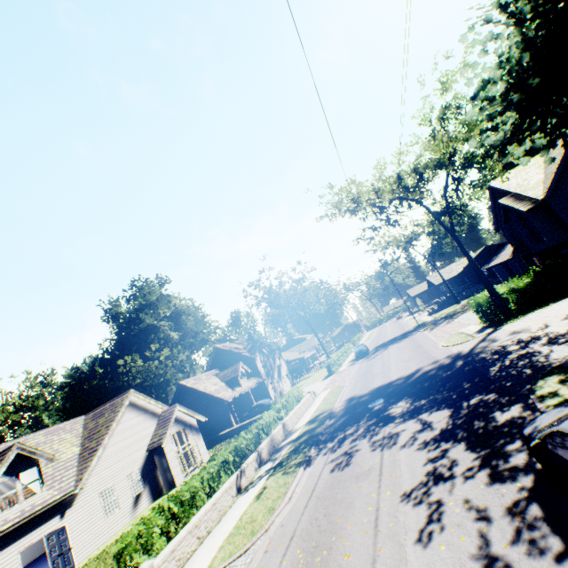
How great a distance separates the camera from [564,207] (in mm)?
23547

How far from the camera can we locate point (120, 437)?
65.6 feet

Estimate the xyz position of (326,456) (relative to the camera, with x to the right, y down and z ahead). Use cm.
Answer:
(190, 779, 1282)

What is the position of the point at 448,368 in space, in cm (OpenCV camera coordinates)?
(950, 489, 1639)

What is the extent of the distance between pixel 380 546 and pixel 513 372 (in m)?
9.26

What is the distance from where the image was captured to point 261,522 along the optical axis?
9.75 m

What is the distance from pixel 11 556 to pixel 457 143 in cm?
3545

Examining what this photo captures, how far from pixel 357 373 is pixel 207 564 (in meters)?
23.5

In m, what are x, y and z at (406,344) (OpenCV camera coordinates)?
(14.01, 6.93, 32.38)

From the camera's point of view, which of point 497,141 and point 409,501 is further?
point 409,501

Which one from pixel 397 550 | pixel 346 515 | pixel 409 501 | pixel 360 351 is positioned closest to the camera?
pixel 397 550

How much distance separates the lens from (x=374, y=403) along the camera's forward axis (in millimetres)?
17000

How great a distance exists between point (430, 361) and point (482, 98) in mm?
18246

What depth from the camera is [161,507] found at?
1134 cm

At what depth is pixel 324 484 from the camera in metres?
10.4

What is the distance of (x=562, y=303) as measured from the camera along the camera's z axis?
59.6 ft

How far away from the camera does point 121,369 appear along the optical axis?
4991cm

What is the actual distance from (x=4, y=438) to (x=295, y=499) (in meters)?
76.8

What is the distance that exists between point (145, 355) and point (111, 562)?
59889 millimetres

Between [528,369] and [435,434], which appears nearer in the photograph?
[435,434]

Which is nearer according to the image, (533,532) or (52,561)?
(533,532)

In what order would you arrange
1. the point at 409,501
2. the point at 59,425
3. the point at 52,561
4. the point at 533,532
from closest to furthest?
the point at 533,532
the point at 409,501
the point at 52,561
the point at 59,425

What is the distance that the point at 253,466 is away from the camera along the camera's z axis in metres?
15.1
